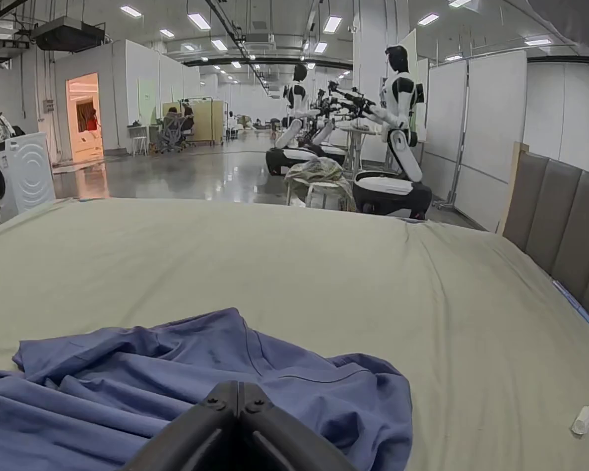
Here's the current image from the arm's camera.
(1) Kindly provide the distance between point (75, 157) and the crumpled blue short-sleeved shirt at pixel (119, 400).
A) 170.4 centimetres B) 1658.7 centimetres C) 363.8 centimetres D) 776.8 centimetres
Solution: D) 776.8 centimetres
(2) How far from the camera would you say the crumpled blue short-sleeved shirt at pixel (119, 400) is?
A) 5.2 centimetres B) 10.5 centimetres C) 43.0 centimetres D) 21.2 centimetres
Solution: D) 21.2 centimetres
(3) What's the length of the vector from point (193, 178) to point (60, 278)?
A) 57.6 centimetres B) 366.0 centimetres C) 106.7 centimetres D) 197.6 centimetres
Solution: B) 366.0 centimetres
(4) Determine whether point (470, 277) is positioned farther from the camera than point (75, 157).
A) Yes B) No
Solution: B) No
(5) Tell me the distance between point (116, 402) and point (275, 216).
A) 70.2 centimetres B) 144.9 centimetres
Solution: A) 70.2 centimetres
(6) So is point (193, 178) further from the camera than 800 centimetres, would you say?
A) No B) Yes
Solution: A) No
(7) Give me the depth of point (60, 278).
A) 42.0 centimetres B) 24.3 centimetres
Solution: A) 42.0 centimetres
